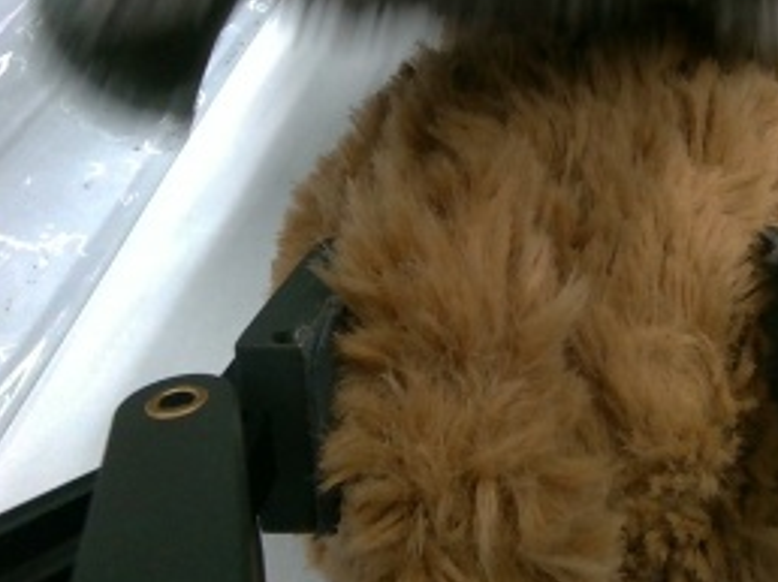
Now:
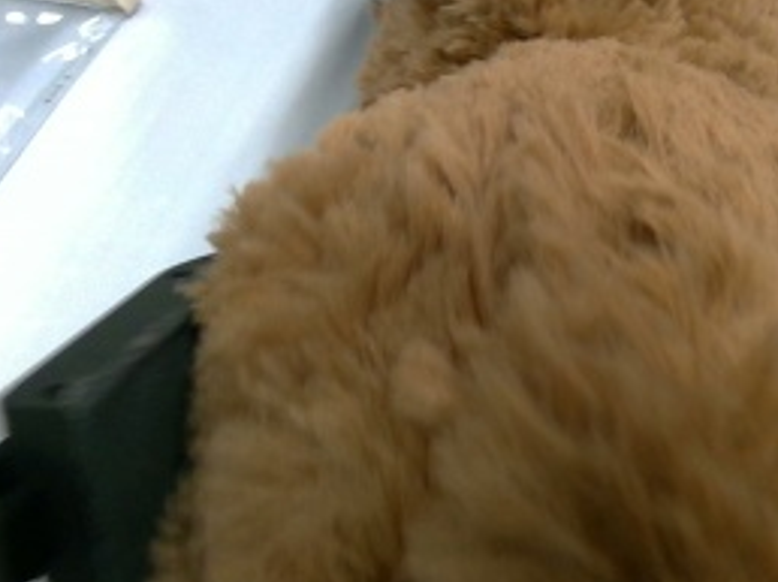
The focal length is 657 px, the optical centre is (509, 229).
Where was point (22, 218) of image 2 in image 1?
[215, 152]
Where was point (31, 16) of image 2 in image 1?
out of view
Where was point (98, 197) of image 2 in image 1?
[271, 135]
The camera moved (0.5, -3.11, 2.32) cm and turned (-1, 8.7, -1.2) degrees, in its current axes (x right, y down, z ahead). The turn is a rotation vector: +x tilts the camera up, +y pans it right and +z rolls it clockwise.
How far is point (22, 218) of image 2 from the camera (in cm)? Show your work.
In image 1: (215, 152)
Lens distortion: small
Corrected for the turn = (215, 152) rotated by (1, -8.7, 1.2) degrees = (87, 125)
Shift in y = 125 - 218 = -93 px
Pixels from centre = 125 - 229 = -104 px
Depth = (focal length * move down - pixels from centre * move ahead) / shift = (657 * (-3.11) - (-104) * 2.32) / (-93) = (-2043.27 - (-241.28)) / (-93) = -1801.99 / (-93) = 19.4 cm
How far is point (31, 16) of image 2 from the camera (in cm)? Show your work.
In image 1: out of view, so can't triangulate
Estimated depth ~ 23.7 cm
